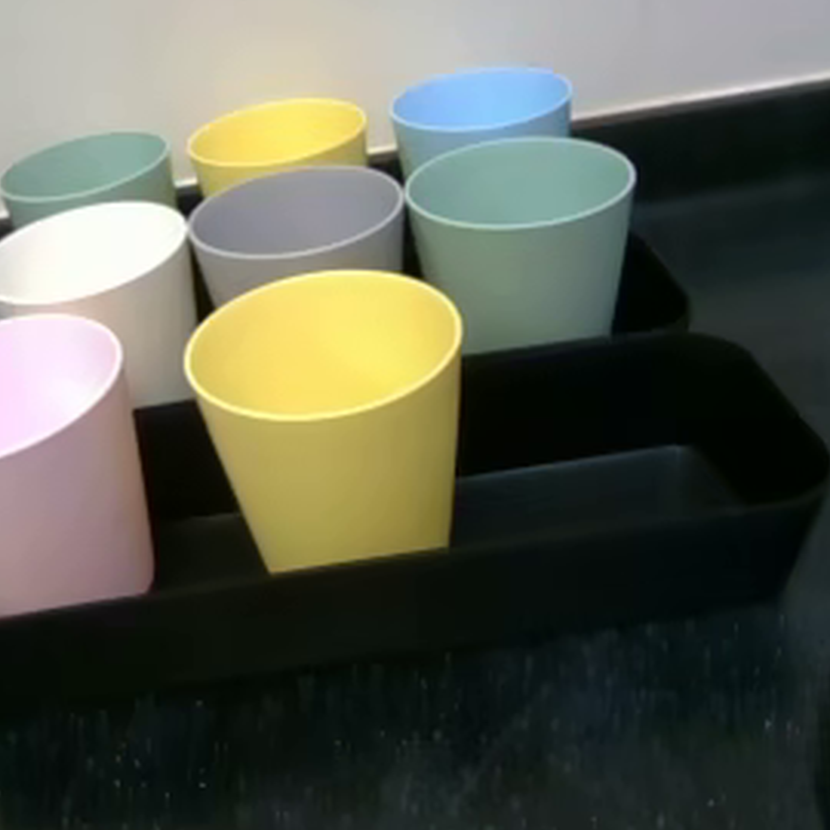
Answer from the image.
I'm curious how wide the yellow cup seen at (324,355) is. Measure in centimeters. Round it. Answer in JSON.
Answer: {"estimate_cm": 7}
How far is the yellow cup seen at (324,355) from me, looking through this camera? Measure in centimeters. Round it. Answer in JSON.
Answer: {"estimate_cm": 32}
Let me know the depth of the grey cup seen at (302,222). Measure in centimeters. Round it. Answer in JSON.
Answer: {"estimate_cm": 39}
